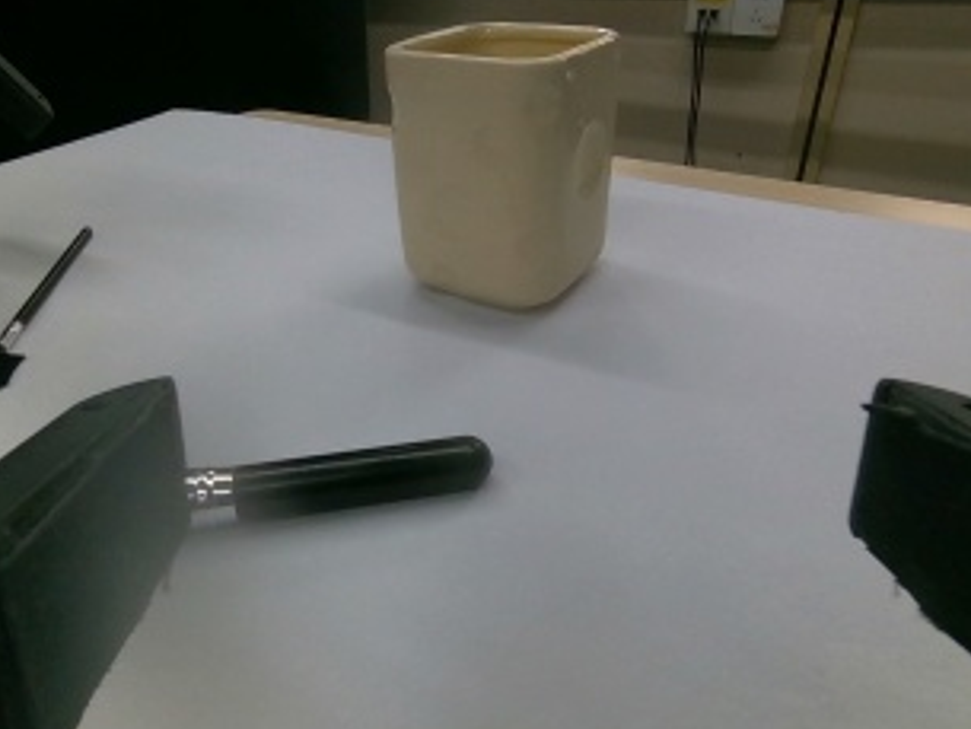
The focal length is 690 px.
<question>Whats the length of the cream square cup near column 498, row 84</question>
<answer>13.5 centimetres</answer>
<question>Planning a pinch grasp: is the cream square cup near column 498, row 84 narrower than the 20 centimetres finger gap? True or false?</question>
<answer>true</answer>
